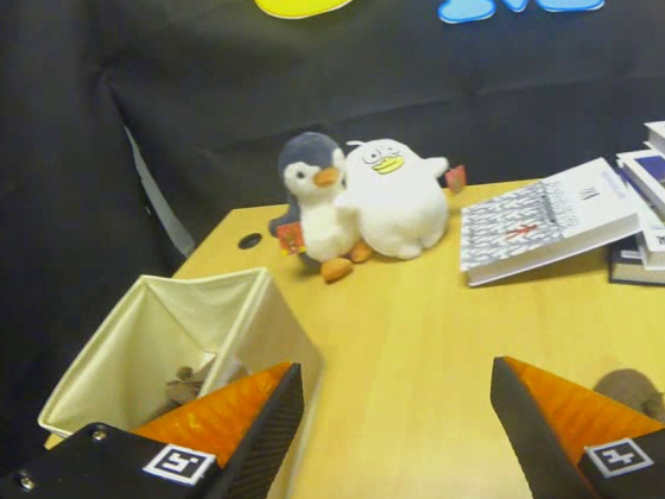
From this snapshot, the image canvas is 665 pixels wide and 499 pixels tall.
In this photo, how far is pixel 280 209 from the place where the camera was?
2.886 ft

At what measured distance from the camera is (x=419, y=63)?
0.688 metres

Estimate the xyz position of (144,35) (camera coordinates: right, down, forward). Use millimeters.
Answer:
(-513, -598, 768)

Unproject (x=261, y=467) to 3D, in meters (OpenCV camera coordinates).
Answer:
(-0.024, 0.075, 0.099)

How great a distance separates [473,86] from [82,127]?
37.67 inches

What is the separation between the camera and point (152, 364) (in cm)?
43.7

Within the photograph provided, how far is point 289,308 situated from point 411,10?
67.1cm

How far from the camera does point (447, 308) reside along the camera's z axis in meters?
0.472

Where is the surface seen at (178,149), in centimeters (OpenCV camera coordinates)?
(-43.0, -30.0, 97.9)

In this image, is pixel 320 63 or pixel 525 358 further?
pixel 320 63

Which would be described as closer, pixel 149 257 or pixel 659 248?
pixel 659 248

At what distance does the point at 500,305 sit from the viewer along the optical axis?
1.448 ft

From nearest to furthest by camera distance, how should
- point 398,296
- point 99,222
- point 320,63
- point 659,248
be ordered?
point 659,248 < point 398,296 < point 320,63 < point 99,222

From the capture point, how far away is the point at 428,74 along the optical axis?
698 millimetres

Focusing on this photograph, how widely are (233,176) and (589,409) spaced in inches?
39.43

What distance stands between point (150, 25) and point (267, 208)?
0.631 meters

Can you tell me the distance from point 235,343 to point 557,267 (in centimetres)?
40.2

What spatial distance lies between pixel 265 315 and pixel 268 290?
0.089 ft

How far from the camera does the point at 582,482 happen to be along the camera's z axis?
59 mm

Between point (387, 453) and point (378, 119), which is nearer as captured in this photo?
point (387, 453)

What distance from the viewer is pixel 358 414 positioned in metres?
0.391

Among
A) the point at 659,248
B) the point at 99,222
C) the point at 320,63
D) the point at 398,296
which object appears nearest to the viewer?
the point at 659,248

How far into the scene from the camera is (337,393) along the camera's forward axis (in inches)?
16.60
